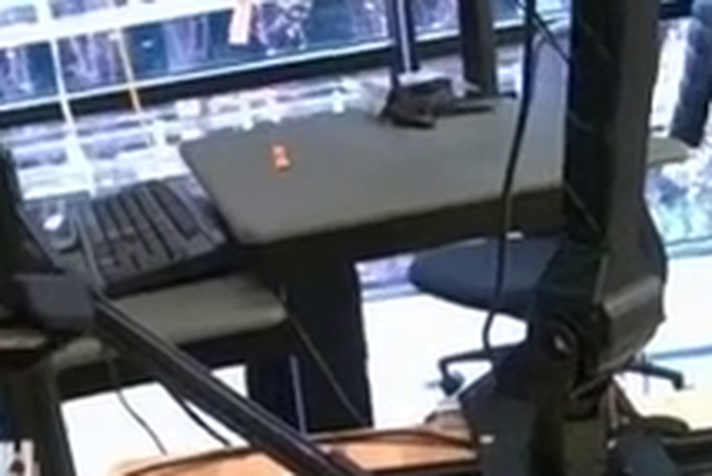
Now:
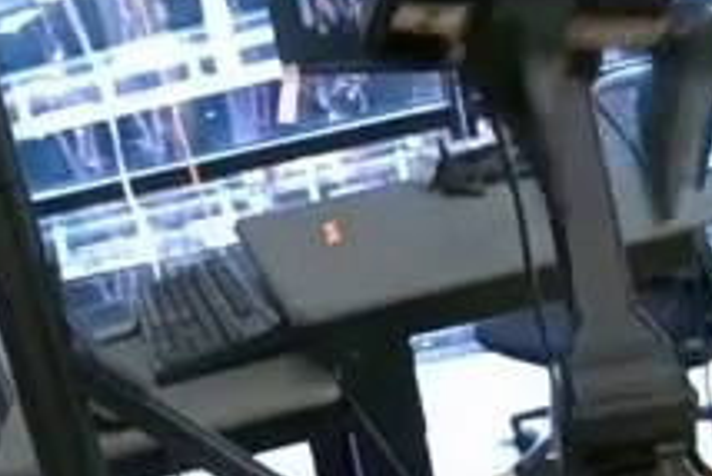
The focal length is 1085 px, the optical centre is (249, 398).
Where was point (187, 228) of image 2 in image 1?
[119, 158]
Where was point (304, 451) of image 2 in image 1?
[240, 372]
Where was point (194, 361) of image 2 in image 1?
[137, 277]
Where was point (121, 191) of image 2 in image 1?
[57, 112]
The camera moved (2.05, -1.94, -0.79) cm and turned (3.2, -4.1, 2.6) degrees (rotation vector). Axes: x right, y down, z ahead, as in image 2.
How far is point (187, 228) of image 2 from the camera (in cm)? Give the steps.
Same point in image 1: (119, 158)
Lens distortion: small
With the camera's turn undone = (119, 158) rotated by (-3.2, 4.1, -2.6) degrees = (189, 226)
Shift in x = 189 - 187 = 2 px, too small to triangulate
Estimated depth: about 375.0 cm
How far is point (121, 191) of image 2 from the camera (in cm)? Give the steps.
Same point in image 1: (57, 112)
Lens distortion: small
With the camera's turn undone = (57, 112) rotated by (-3.2, 4.1, -2.6) degrees = (127, 186)
Shift in x = 127 - 121 = 6 px, too small to triangulate
Estimated depth: about 373.4 cm
